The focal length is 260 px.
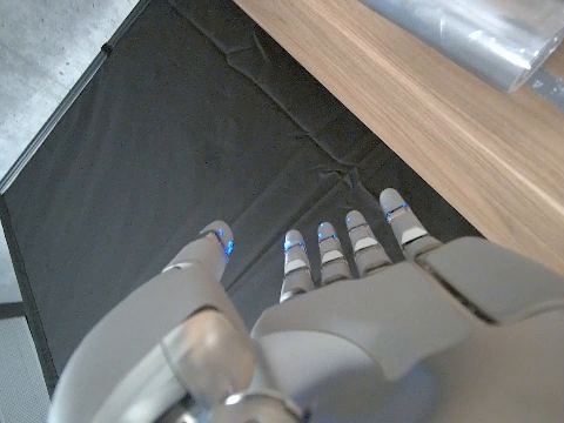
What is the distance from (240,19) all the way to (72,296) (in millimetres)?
746

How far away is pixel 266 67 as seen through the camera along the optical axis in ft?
2.015

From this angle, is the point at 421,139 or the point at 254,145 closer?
the point at 421,139

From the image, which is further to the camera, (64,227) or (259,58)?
(64,227)

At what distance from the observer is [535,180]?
0.248 m

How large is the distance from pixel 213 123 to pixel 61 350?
593mm

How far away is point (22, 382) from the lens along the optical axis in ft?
3.667

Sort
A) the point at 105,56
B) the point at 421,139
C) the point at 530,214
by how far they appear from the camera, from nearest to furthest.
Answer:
1. the point at 530,214
2. the point at 421,139
3. the point at 105,56

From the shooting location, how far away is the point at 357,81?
16.03 inches

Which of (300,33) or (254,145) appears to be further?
(254,145)

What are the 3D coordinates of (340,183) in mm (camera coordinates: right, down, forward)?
(115, -49, 506)

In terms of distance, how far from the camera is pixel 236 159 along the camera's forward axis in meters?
0.580

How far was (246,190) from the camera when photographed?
1.821 ft

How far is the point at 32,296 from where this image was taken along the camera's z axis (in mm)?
699

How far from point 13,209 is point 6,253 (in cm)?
46.4

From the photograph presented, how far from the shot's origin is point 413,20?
0.616 ft

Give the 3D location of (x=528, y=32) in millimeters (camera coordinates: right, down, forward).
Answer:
(143, -95, 147)

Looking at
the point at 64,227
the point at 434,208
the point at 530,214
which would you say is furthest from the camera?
the point at 64,227

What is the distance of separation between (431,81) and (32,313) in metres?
0.958

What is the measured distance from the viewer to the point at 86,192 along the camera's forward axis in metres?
0.717

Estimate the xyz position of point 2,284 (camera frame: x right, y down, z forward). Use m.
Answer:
(-1.220, 0.298, 1.201)

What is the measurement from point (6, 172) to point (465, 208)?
51.94 inches

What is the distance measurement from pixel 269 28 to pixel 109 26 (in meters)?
0.580
